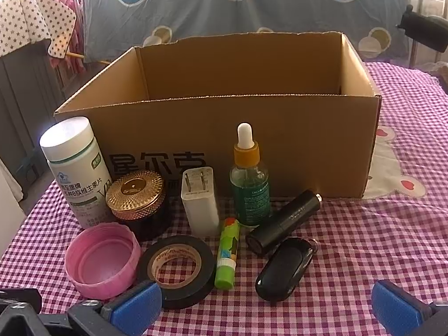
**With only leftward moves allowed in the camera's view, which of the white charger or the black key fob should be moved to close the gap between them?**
the black key fob

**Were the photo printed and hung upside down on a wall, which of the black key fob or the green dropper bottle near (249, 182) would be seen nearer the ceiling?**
the black key fob

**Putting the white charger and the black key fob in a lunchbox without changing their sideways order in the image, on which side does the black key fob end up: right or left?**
right

